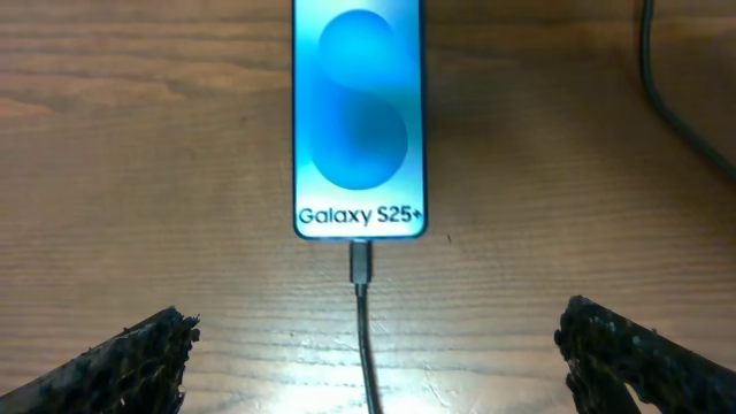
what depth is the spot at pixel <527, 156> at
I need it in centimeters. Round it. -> 21 cm
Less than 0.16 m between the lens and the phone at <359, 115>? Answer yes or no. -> No
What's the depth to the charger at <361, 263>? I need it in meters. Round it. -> 0.21 m
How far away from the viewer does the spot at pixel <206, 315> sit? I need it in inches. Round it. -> 9 in
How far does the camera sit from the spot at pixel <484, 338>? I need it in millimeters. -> 206 mm
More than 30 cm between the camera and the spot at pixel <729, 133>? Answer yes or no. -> No
